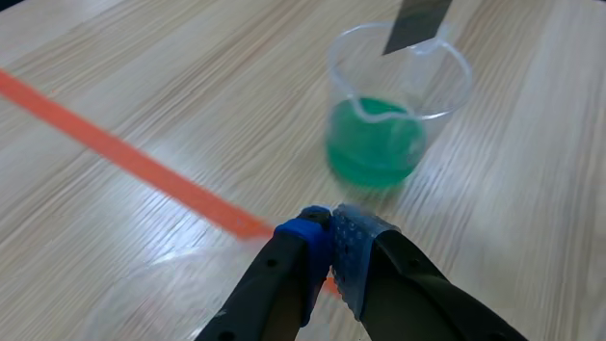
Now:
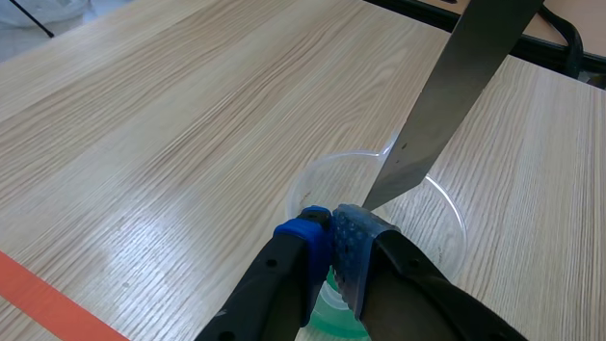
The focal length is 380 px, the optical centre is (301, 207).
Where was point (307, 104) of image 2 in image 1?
[335, 18]
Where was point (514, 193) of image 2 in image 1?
[523, 93]
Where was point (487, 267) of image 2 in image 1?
[493, 149]
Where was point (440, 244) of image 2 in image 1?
[452, 129]
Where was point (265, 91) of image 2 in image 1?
[296, 7]
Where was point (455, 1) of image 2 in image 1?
out of view
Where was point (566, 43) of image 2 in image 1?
out of view
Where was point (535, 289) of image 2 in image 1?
[535, 167]
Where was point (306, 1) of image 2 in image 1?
out of view
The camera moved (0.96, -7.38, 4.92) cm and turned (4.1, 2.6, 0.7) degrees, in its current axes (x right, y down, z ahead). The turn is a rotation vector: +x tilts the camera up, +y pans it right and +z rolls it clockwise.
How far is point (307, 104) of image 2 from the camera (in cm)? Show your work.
Match in image 1: (335, 18)
Lens distortion: small
With the camera's turn undone = (335, 18) rotated by (-4.1, -2.6, -0.7) degrees = (315, 51)
Parallax in y = 51 - 104 = -53 px
Pixels from centre = 51 - 207 = -156 px
Depth = (focal length * move down - pixels from centre * move ahead) / parallax = (380 * (-7.38) - (-156) * 4.92) / (-53) = (-2804.4 - (-767.52)) / (-53) = -2036.88 / (-53) = 38.4 cm
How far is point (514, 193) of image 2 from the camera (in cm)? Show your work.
Match in image 1: (523, 93)
Lens distortion: small
With the camera's turn undone = (523, 93) rotated by (-4.1, -2.6, -0.7) degrees = (495, 122)
Parallax in y = 122 - 193 = -71 px
Pixels from centre = 122 - 207 = -85 px
Depth = (focal length * move down - pixels from centre * move ahead) / parallax = (380 * (-7.38) - (-85) * 4.92) / (-71) = (-2804.4 - (-418.2)) / (-71) = -2386.2 / (-71) = 33.6 cm
